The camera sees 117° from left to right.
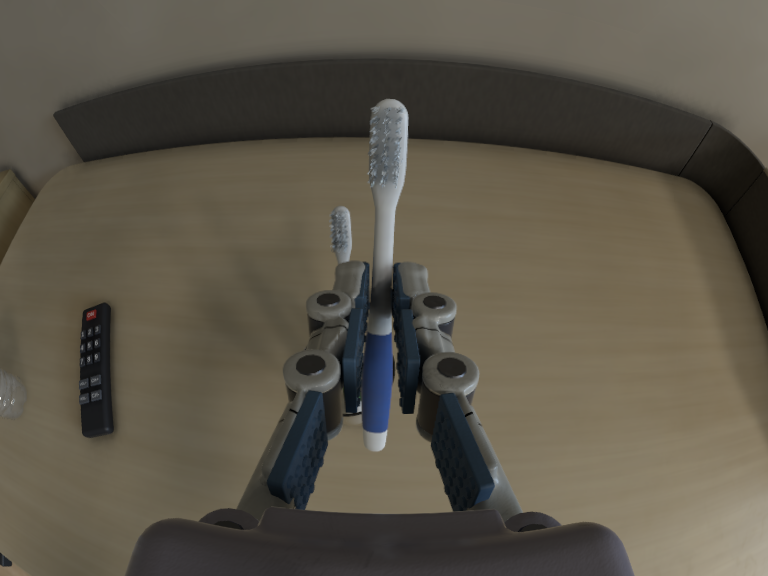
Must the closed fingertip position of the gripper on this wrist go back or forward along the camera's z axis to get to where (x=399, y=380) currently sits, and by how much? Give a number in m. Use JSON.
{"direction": "back", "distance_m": 0.023}

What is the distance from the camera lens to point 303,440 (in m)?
0.075

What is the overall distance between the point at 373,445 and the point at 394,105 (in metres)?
0.177

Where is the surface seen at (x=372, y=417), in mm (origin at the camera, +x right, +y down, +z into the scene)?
(-6, 68, 188)

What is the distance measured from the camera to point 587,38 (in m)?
0.363

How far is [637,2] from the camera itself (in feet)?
0.972

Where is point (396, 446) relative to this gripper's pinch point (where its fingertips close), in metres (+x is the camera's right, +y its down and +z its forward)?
(0.013, 0.136, 0.180)

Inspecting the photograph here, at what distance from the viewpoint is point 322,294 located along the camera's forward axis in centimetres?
12.4

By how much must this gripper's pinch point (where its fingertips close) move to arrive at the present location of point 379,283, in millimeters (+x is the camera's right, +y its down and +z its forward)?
(-1, -10, 9)

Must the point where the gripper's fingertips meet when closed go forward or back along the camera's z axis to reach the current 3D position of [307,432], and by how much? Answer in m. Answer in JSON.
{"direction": "back", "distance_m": 0.062}

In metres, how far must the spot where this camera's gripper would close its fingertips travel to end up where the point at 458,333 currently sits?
0.248

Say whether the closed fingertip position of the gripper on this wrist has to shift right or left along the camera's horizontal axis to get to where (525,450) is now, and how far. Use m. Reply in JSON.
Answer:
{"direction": "right", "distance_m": 0.134}

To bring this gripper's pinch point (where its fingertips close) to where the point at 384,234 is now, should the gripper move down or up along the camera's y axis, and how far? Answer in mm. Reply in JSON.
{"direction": "up", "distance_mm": 28}

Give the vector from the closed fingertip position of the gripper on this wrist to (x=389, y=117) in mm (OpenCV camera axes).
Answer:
(3, -63, -26)

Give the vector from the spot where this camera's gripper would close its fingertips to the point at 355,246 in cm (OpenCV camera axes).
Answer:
(-3.1, -5.5, 28.6)

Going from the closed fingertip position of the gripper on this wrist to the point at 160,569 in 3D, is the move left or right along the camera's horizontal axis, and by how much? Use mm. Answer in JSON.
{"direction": "left", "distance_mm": 29}

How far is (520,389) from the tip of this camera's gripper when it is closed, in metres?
0.260

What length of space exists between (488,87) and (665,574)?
0.620 m

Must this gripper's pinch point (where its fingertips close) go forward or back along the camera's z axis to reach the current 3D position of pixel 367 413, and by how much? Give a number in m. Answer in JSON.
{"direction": "forward", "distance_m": 0.048}
